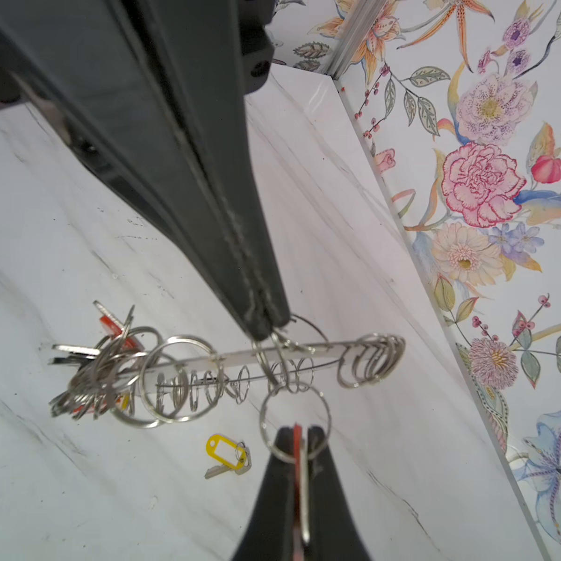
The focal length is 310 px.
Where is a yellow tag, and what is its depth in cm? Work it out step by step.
Position in the image: (217, 439)
Opposite edges: (207, 440), (244, 462)
Size in pixels = sqrt((244 - 207)**2 + (462 - 440)**2) = 43 px
Real size ~ 4.9 cm
Depth = focal length * real size / size in pixels = 310 * 4.9 / 43 = 35.3 cm
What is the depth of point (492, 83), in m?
0.54
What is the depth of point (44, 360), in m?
0.32
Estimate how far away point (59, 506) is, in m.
0.28
